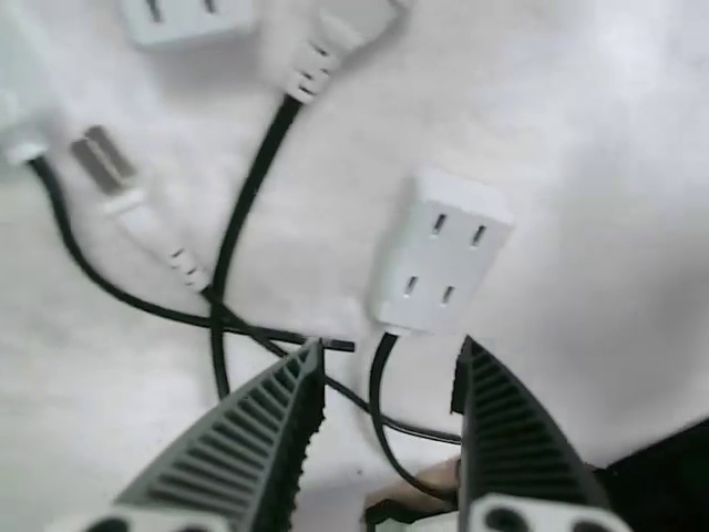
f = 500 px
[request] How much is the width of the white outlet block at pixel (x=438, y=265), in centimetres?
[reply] 3.4
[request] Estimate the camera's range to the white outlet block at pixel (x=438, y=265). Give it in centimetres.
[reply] 15.4
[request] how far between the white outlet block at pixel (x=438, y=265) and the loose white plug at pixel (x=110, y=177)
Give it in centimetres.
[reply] 9.7
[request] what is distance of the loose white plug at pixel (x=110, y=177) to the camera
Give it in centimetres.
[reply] 13.8
